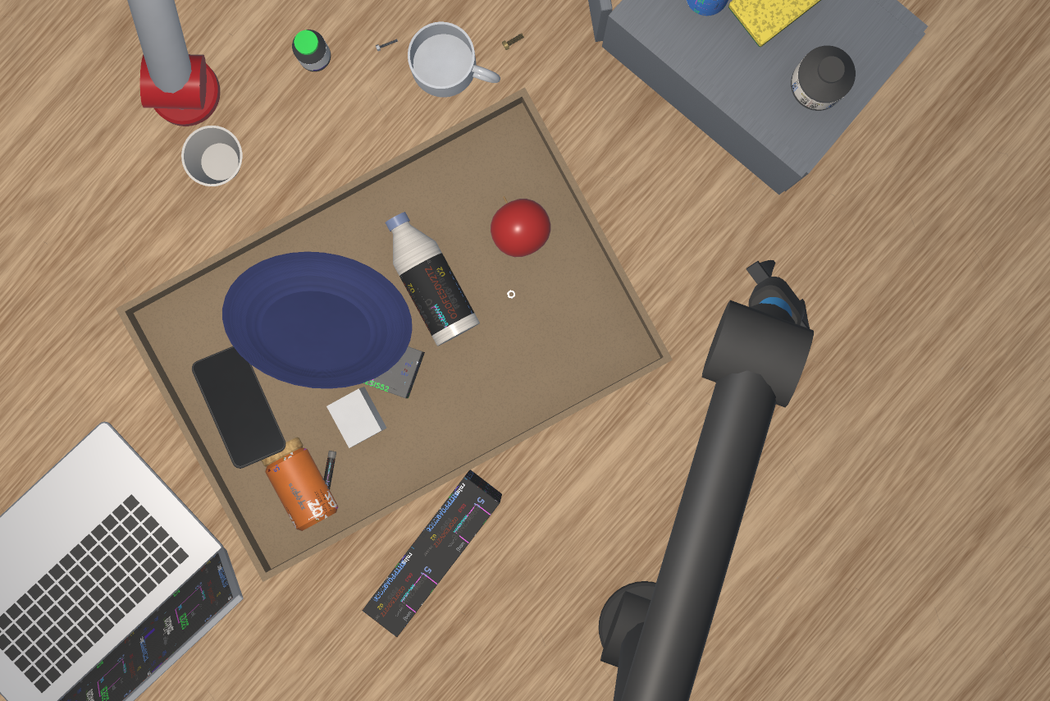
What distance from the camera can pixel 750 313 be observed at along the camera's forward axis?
289.8 centimetres

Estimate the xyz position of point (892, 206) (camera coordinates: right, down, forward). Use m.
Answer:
(0.484, -0.190, 3.414)

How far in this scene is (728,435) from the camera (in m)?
2.87

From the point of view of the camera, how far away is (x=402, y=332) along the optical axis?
10.820ft

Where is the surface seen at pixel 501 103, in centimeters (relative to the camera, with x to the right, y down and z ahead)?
(-3.0, -31.8, 334.2)

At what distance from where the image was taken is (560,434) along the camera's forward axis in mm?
3410

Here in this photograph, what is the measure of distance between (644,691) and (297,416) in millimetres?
784

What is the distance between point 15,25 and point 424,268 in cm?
63.5

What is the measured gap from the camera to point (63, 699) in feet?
11.07

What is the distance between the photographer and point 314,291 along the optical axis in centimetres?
334.7

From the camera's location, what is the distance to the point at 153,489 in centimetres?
339.7

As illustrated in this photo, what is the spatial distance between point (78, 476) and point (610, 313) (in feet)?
2.40

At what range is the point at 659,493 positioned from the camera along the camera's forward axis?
134.19 inches

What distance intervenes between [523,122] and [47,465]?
30.38 inches
